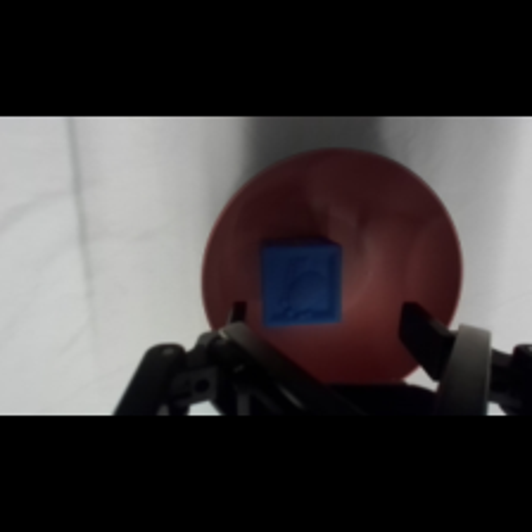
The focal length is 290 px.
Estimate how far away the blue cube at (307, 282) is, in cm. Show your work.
Physical span ≈ 5.7 cm
Opposite edges: (262, 282), (340, 282)
Span in the image = 340 − 262 = 78 px
Depth = focal length × physical span / span in the image = 290 × 5.7 / 78 = 21.2 cm
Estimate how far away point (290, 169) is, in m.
0.21
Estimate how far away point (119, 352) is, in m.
0.26
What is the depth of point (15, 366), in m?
0.27
